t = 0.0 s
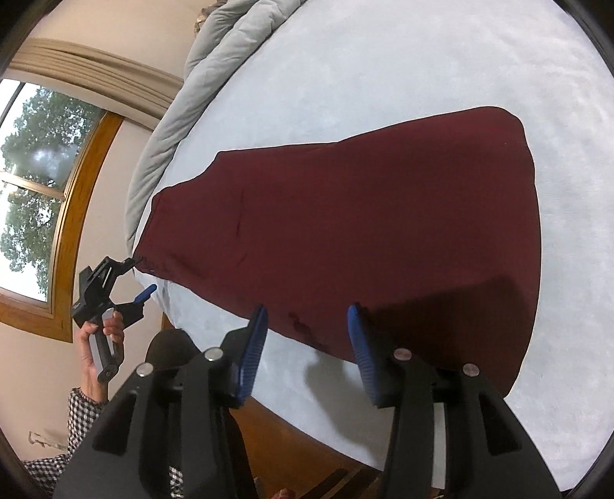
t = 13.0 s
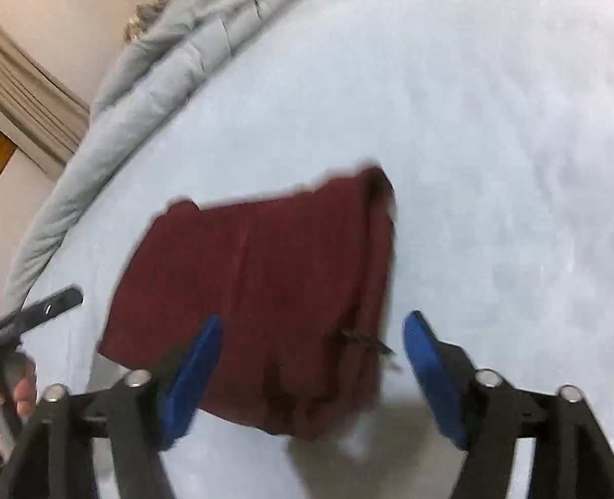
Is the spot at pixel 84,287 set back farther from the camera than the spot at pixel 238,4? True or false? False
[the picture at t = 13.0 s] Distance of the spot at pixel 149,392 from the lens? 7.1 centimeters
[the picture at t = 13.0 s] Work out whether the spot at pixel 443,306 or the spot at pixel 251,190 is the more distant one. The spot at pixel 251,190
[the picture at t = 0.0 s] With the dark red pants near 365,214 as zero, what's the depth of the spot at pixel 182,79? 82.7 centimeters
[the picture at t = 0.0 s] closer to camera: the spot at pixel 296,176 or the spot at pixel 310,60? The spot at pixel 296,176
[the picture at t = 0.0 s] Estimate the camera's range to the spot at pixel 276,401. 19.6 centimeters
